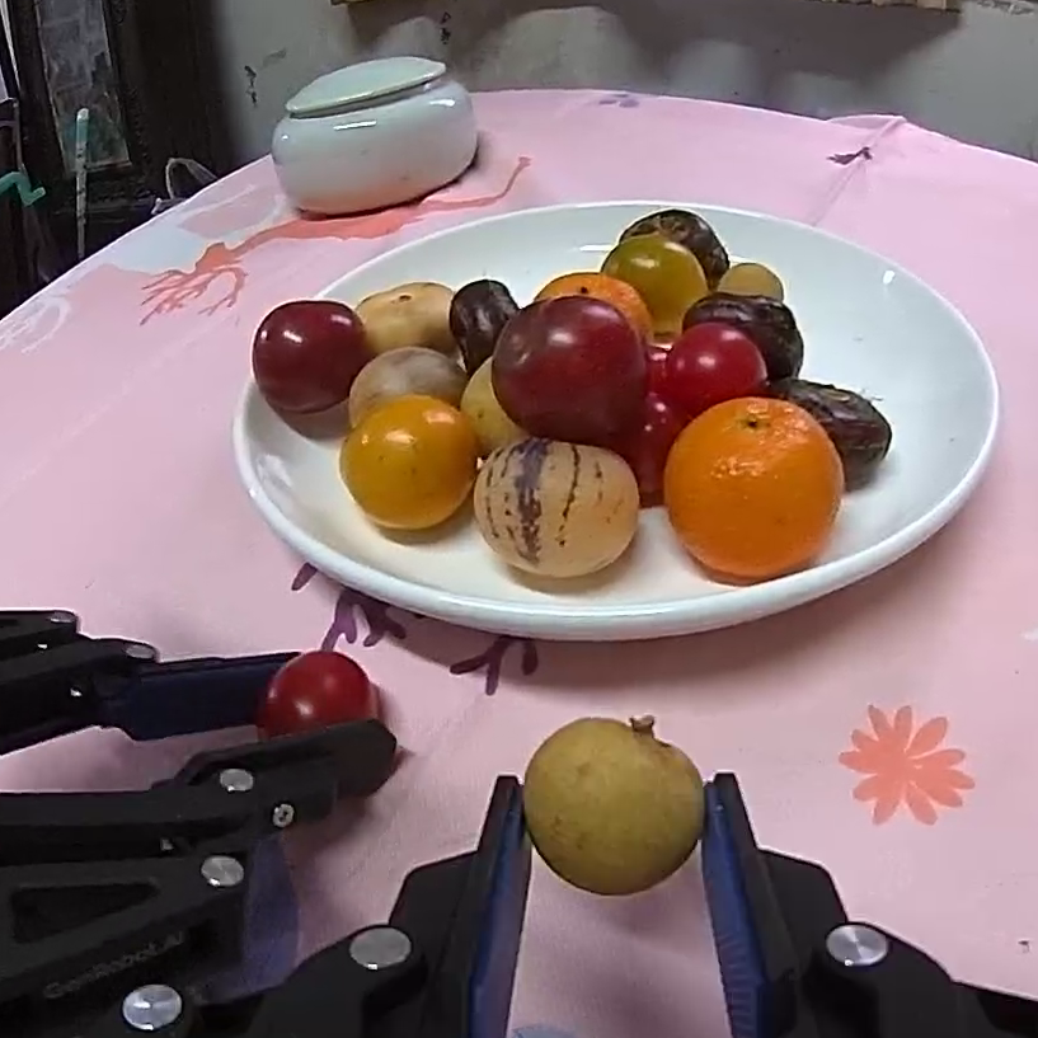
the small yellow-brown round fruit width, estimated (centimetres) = 2.6
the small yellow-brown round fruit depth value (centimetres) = 10.7
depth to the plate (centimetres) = 23.9
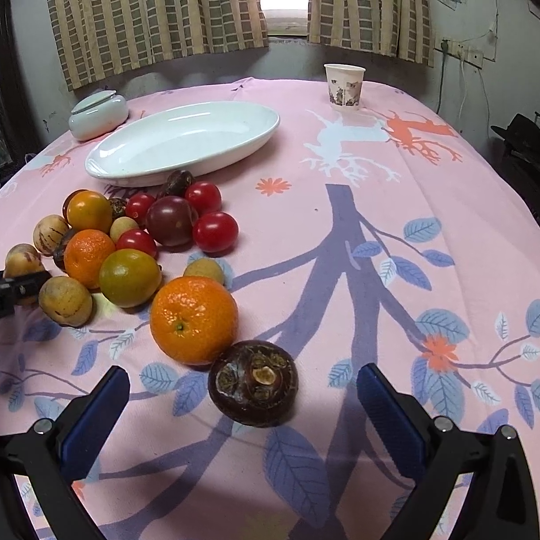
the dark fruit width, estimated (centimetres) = 4.2
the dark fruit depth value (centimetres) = 11.8
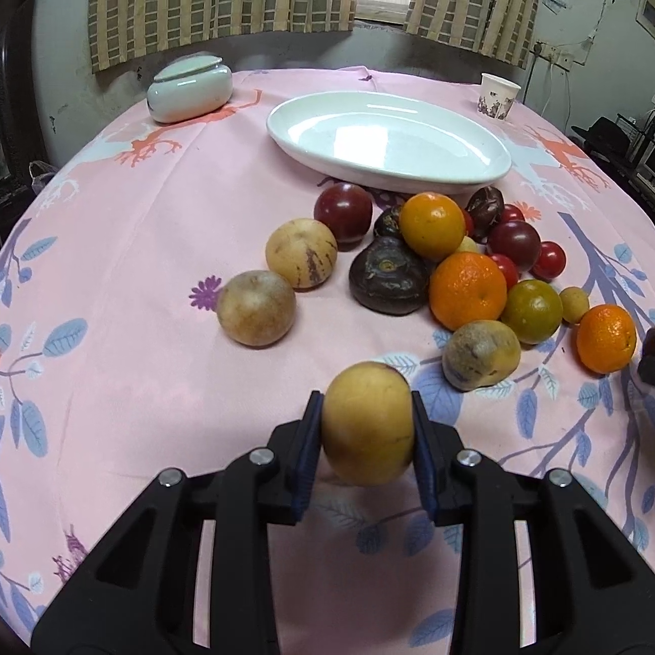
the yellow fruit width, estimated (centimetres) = 3.0
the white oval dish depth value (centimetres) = 29.8
